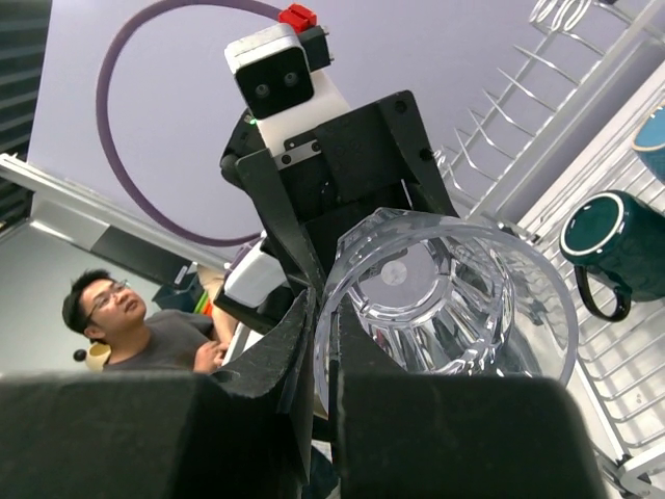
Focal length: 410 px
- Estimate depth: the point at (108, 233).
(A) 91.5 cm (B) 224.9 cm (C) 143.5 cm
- (A) 91.5 cm
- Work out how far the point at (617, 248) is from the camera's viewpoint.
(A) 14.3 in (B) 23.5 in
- (A) 14.3 in
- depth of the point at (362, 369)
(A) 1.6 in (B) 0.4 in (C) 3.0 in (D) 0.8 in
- (C) 3.0 in
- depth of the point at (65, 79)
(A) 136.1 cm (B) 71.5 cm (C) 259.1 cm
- (B) 71.5 cm
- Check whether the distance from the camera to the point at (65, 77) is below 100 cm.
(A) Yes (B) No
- (A) Yes
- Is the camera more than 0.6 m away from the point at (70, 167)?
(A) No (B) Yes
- (B) Yes
